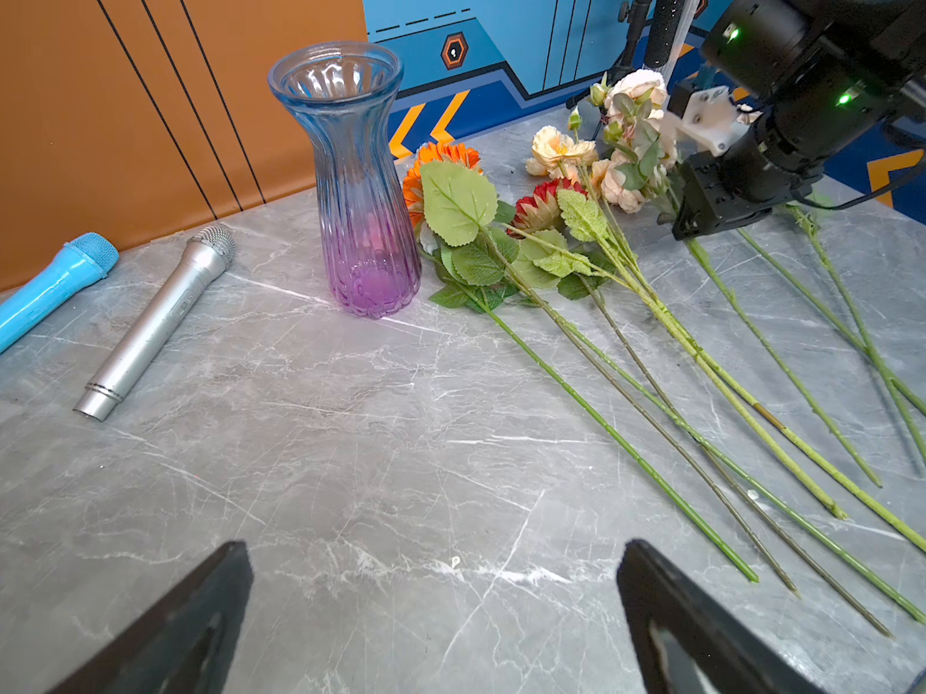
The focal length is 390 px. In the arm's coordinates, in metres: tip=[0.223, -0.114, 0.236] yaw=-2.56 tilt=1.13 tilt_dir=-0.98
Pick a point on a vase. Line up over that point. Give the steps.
Vase: at (335, 82)
Spot straight below the gripper: (445, 625)
Gap right in the image ≈ -0.081 m
Gap up in the image ≈ 0.331 m
Image right, in the arm's axes = (cos(yaw), sin(yaw)) = (cos(-2.56), sin(-2.56)) = (-0.836, -0.549)
Image up, in the arm's axes = (-sin(yaw), cos(yaw)) = (0.549, -0.836)
Move = gap right × image right + gap up × image up = -0.081 × (-0.836, -0.549) + 0.331 × (0.549, -0.836) = (0.249, -0.232) m
Target = tip + move = (0.223, -0.114) + (0.249, -0.232) = (0.472, -0.346) m
Distance to move = √(0.249² + (-0.232)²) = 0.340 m
Lined up to begin with (within 0.02 m)? 0.340 ≥ 0.02, so no
